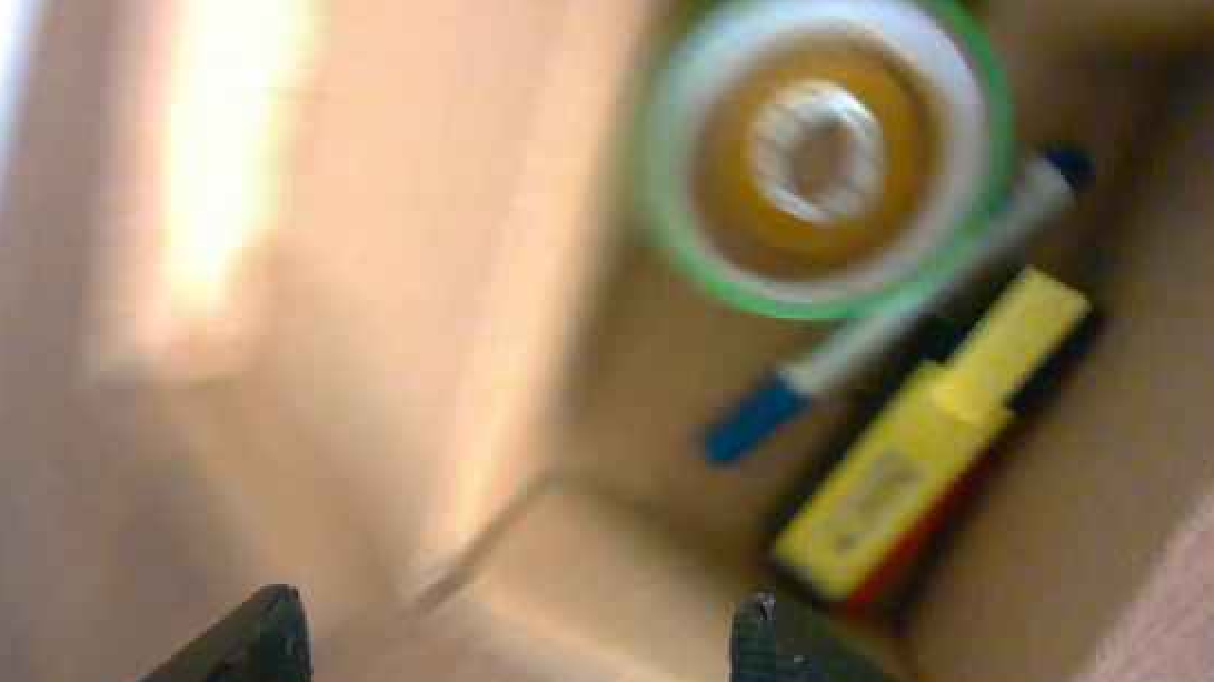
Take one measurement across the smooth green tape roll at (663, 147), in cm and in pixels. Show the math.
Physical size ≈ 9.5 cm
Edge pixels: (637, 141), (1012, 141)
Size in pixels = 1012 − 637 = 375 px
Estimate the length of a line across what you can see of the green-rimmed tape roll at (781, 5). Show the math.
Physical size ≈ 9.4 cm
Edge pixels: (639, 141), (1012, 141)
Size in pixels = 1012 − 639 = 373 px
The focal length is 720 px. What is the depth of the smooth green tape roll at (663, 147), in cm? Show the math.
Distance from the camera = focal length × physical size / size in pixels = 720 × 9.5 / 375 = 18.2 cm
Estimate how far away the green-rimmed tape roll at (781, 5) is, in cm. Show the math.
Distance from the camera = focal length × physical size / size in pixels = 720 × 9.4 / 373 = 18.1 cm
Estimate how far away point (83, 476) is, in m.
0.370
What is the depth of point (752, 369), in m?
0.250
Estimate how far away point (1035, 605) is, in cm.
16.8
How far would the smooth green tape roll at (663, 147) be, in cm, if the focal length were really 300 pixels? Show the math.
Distance from the camera = focal length × physical size / size in pixels = 300 × 9.5 / 375 = 7.6 cm
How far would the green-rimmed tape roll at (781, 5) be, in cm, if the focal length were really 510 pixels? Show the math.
Distance from the camera = focal length × physical size / size in pixels = 510 × 9.4 / 373 = 12.9 cm
